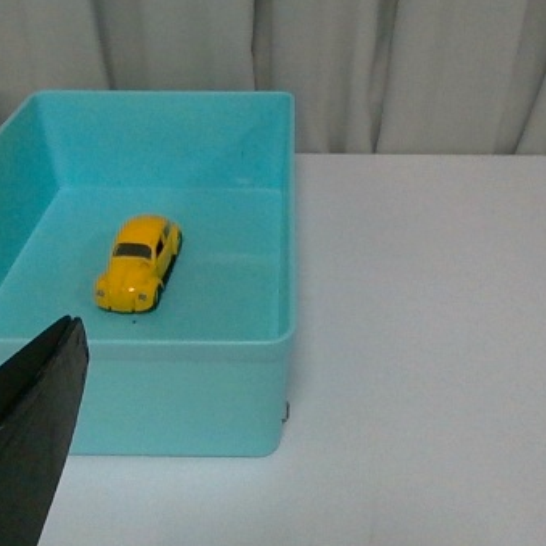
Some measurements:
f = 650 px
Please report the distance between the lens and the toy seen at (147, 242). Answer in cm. That's 46.8 cm.
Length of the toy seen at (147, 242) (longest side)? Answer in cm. 7.8 cm end to end.
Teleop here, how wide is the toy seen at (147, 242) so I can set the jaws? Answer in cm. 4.4 cm, roughly.
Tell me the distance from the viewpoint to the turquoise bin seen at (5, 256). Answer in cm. Roughly 50.6 cm from the viewpoint.
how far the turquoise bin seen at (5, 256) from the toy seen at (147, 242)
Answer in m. They're about 0.127 m apart.
